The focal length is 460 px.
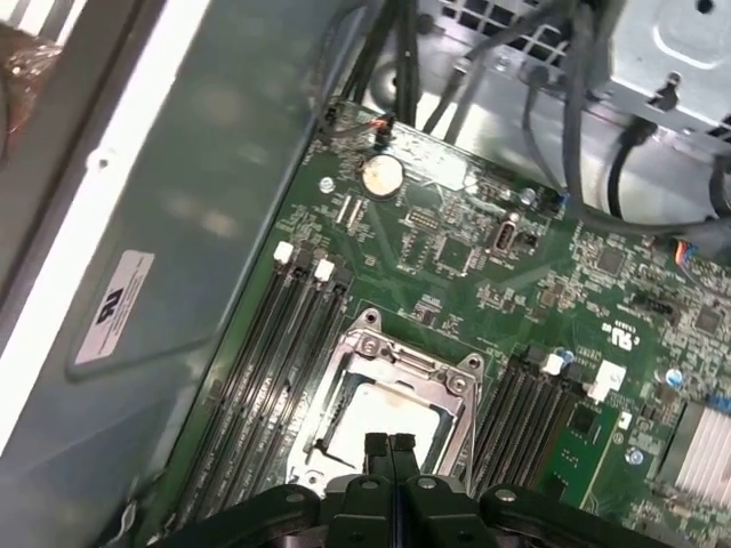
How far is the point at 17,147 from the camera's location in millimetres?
75

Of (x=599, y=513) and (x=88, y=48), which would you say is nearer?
(x=88, y=48)

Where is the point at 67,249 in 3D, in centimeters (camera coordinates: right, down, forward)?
(-4.9, -0.5, 7.5)

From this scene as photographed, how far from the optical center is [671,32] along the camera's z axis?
0.15 metres

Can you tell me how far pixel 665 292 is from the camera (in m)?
0.23

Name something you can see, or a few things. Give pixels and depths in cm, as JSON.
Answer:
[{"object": "cpu", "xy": [384, 413], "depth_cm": 21.5}, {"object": "cover", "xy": [401, 357], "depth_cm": 21.8}]

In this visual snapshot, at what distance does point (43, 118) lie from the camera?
75 millimetres

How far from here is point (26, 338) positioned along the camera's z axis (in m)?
0.07

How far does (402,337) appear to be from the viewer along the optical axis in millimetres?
224

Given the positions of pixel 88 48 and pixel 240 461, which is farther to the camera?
pixel 240 461

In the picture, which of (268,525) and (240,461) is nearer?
(268,525)

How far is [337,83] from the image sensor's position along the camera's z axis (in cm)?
22.9

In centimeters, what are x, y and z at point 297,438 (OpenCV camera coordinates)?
(-3.2, 7.8, 22.0)

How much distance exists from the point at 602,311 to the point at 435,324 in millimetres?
85

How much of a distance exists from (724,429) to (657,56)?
18.0 centimetres

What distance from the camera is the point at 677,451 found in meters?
0.22

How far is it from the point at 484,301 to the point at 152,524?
0.639 feet

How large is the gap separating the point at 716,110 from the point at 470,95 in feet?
0.40
